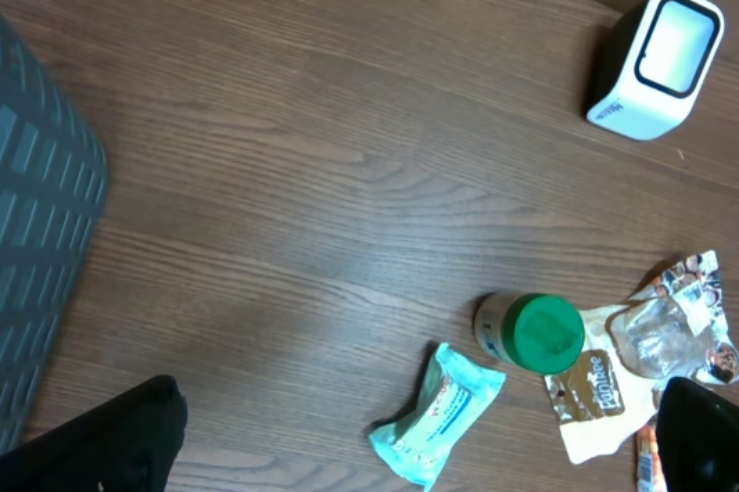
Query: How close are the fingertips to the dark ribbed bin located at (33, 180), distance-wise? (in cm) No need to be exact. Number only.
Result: 27
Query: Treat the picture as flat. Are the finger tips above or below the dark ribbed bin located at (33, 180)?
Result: below
